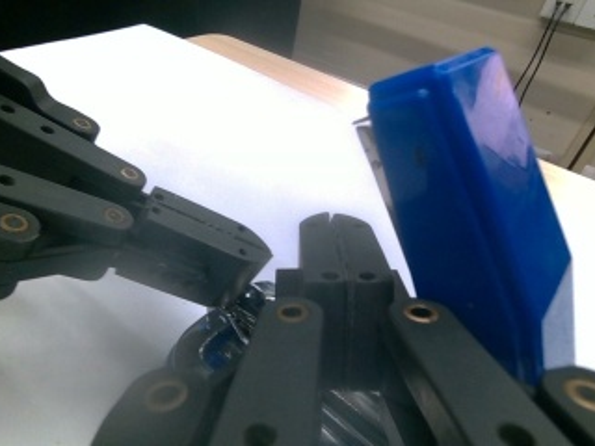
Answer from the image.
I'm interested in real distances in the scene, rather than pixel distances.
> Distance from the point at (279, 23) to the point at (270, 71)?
77.5 cm
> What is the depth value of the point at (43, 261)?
8.5 cm
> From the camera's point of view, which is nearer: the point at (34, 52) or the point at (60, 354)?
The point at (60, 354)
